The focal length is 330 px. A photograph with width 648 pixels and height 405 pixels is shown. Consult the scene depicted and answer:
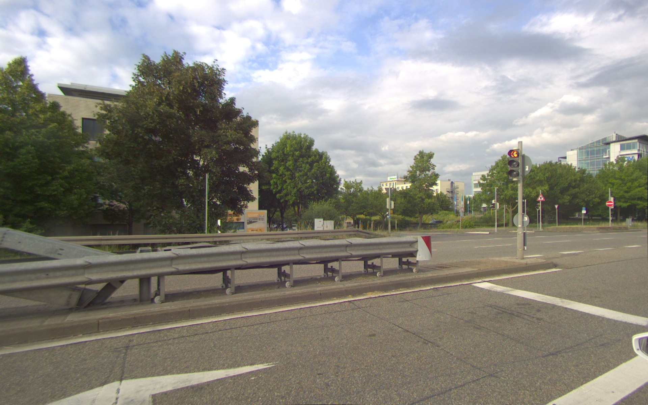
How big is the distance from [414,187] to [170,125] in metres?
50.1

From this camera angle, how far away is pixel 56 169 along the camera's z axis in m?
21.7

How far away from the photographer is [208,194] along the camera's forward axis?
16.7 m

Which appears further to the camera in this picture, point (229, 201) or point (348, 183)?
point (348, 183)

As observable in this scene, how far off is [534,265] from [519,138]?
3408 mm

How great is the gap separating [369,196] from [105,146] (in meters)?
51.8

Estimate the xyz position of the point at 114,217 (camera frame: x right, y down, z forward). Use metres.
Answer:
(-17.46, 0.99, 27.36)

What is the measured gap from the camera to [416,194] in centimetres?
5513

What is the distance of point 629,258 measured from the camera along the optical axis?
10368mm

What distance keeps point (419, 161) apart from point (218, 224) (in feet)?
159

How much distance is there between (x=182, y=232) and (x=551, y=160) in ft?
231

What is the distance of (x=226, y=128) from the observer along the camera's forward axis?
15765 millimetres

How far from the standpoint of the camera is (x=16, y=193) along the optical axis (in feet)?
65.4

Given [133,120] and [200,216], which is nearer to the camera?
[133,120]

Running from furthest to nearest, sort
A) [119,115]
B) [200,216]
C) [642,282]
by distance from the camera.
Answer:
[200,216]
[119,115]
[642,282]

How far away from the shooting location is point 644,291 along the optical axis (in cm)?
619

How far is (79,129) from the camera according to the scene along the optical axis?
33.5 meters

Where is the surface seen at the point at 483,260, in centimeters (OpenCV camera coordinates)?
(417, 142, 883)

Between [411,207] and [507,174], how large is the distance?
164 ft

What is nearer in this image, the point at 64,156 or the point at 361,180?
the point at 64,156

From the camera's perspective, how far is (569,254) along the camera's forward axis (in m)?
11.0

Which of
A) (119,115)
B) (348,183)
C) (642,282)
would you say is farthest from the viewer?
(348,183)

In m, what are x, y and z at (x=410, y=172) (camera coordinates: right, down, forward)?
(14.57, -5.32, 57.69)
